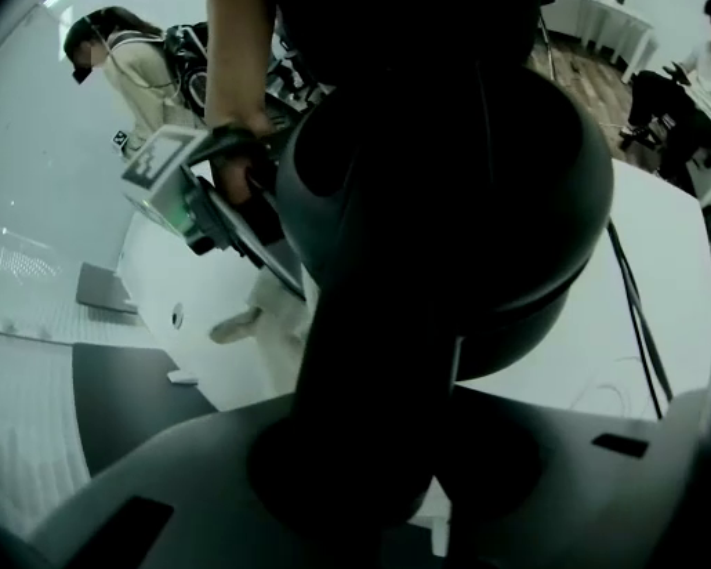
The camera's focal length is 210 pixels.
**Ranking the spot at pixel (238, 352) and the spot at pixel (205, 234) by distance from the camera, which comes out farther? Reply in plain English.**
The spot at pixel (238, 352) is the farther one.

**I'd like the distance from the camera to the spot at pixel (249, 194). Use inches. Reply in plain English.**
The spot at pixel (249, 194) sits about 5.3 inches away.

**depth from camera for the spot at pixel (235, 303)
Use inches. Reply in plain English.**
It's 14.9 inches away.

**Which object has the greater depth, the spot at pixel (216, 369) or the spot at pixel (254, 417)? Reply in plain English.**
Looks like the spot at pixel (216, 369).

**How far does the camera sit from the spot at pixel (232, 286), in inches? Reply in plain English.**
Close to 15.4 inches.

